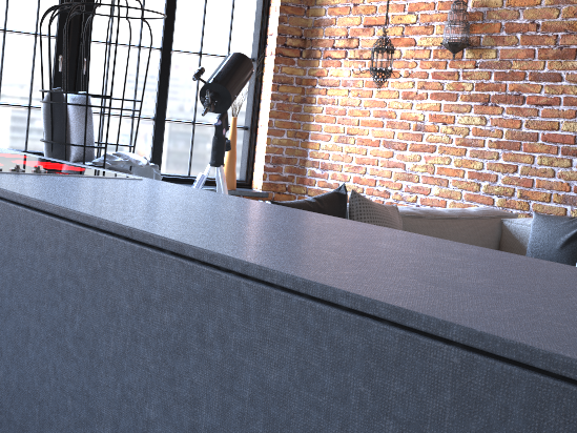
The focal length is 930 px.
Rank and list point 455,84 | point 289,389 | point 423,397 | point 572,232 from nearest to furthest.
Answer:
point 423,397 → point 289,389 → point 572,232 → point 455,84

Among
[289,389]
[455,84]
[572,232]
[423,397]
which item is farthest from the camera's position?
[455,84]

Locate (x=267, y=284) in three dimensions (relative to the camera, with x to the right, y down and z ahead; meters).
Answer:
(-0.03, 0.08, 1.18)

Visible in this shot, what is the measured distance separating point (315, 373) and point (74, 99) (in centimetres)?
423

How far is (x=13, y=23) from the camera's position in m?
41.8

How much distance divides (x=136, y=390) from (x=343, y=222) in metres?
0.62

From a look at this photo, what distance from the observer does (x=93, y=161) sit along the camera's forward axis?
16.1ft

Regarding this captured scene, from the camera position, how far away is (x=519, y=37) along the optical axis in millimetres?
5484

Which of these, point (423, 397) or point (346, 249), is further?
point (346, 249)

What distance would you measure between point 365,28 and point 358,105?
53 centimetres

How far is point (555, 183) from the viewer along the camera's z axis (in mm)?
5303

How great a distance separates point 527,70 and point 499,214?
0.87 metres

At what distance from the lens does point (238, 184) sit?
23.1 feet

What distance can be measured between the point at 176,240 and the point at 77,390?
0.38 metres

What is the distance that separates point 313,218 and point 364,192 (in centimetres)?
458

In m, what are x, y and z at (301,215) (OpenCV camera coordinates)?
(0.02, 0.00, 1.89)

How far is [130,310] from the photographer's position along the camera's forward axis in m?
1.41

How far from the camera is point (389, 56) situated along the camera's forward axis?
19.3ft

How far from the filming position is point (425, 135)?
19.8 ft

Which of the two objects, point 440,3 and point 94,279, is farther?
point 440,3

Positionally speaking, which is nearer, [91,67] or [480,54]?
[480,54]

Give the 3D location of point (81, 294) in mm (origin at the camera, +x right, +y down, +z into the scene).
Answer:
(-343, 130, 1534)

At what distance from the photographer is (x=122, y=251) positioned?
144 centimetres
